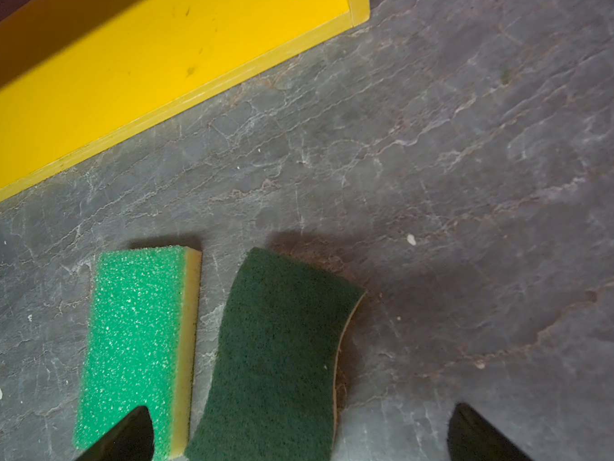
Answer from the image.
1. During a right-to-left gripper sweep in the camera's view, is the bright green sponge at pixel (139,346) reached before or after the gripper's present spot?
after
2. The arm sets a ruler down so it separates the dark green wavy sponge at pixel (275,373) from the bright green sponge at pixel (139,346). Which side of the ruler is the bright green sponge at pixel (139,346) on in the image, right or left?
left
